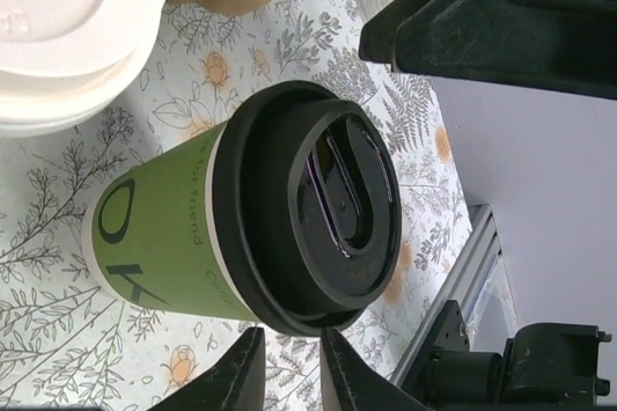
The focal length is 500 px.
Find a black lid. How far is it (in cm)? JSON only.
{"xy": [310, 170], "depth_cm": 16.2}
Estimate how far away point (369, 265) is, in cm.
17.8
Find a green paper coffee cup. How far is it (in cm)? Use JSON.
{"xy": [242, 230], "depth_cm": 15.1}
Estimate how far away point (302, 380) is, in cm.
33.8
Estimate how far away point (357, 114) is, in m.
0.171
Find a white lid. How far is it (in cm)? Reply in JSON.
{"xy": [7, 54], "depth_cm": 8.8}
